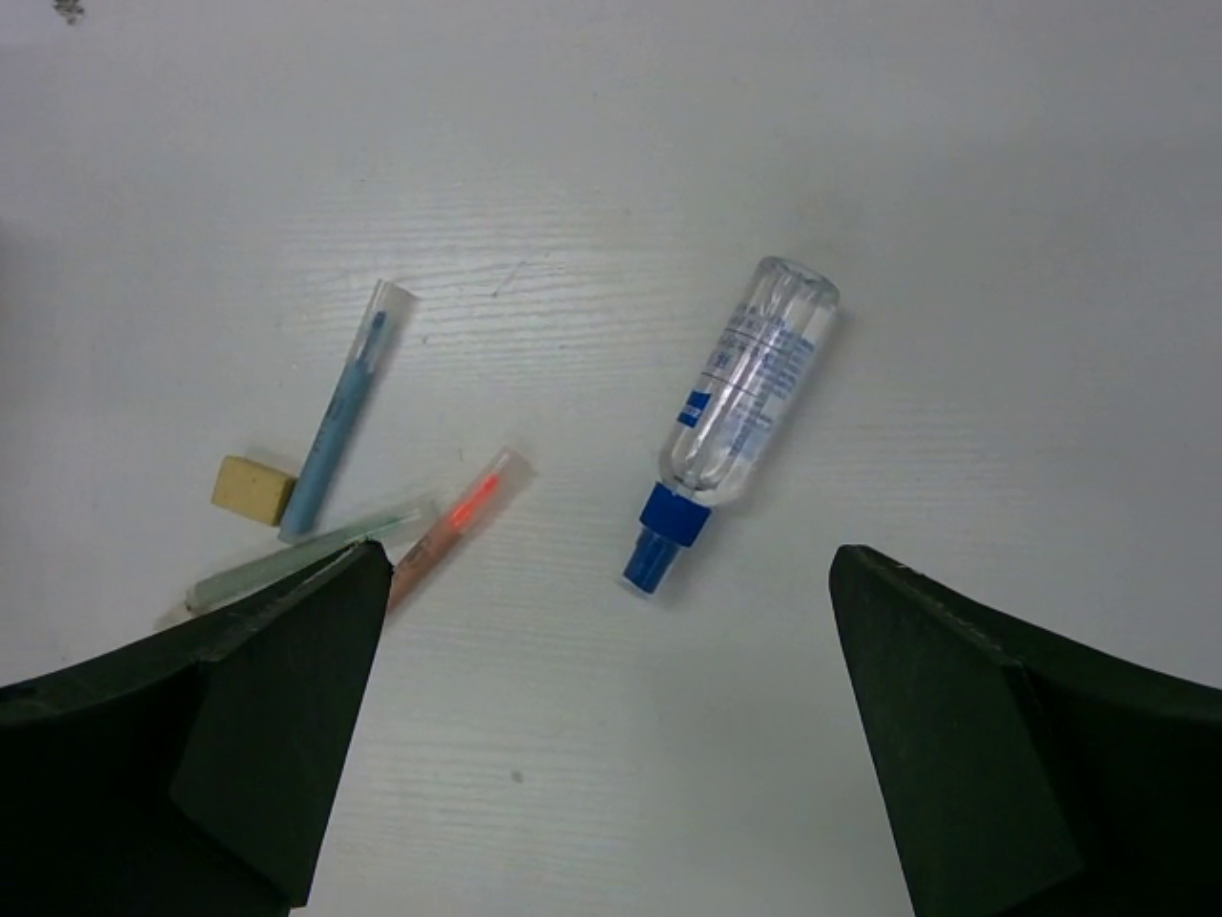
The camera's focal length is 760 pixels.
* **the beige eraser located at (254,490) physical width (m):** 0.025
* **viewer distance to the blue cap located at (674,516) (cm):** 26.8
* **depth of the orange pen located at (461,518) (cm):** 30.6
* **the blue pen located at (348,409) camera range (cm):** 31.7
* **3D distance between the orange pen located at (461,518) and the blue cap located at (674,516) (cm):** 9.1
